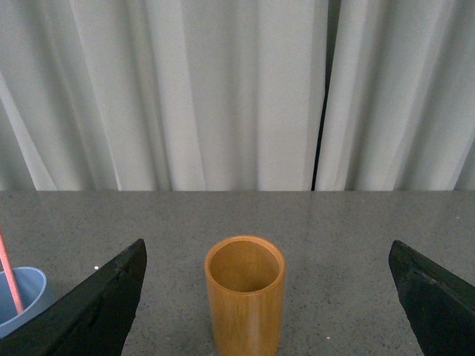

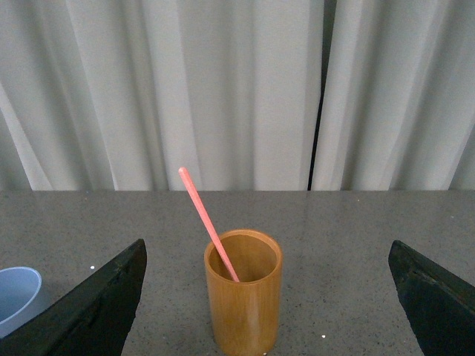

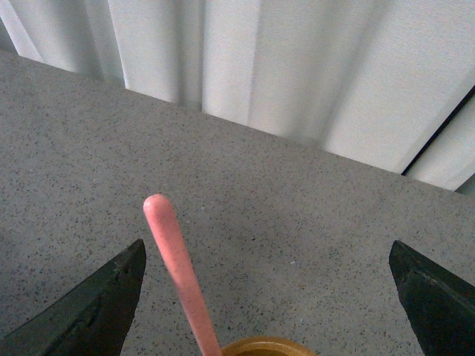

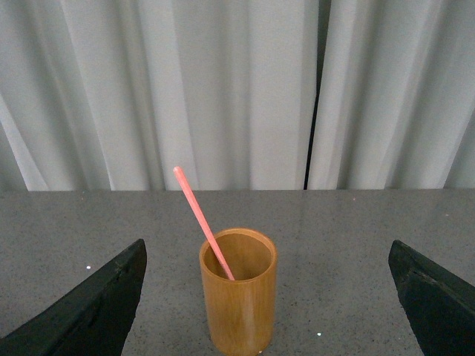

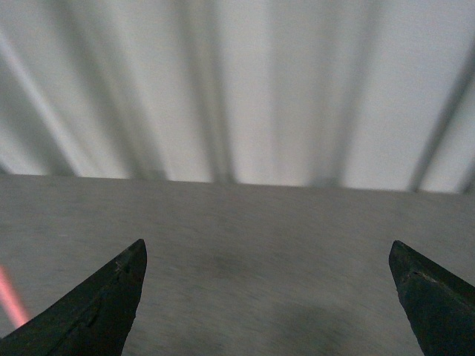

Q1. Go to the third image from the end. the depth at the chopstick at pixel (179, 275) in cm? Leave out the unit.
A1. 9.4

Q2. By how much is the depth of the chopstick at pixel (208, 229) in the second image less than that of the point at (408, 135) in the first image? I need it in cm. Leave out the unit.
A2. 27.8

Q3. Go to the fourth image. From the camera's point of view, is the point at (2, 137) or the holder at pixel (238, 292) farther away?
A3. point at (2, 137)

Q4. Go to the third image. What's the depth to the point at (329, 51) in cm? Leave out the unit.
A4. 35.5

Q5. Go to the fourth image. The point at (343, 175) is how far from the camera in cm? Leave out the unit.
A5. 69.6

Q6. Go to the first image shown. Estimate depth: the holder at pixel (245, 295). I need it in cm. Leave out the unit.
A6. 28.2

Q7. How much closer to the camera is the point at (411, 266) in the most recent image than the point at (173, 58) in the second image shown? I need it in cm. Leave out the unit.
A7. 42.8

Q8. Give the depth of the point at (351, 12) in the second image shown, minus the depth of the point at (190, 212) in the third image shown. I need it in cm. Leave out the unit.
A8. 14.3

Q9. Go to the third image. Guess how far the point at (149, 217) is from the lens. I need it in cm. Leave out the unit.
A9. 8.3

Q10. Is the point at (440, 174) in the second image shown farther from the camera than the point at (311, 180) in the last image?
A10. yes

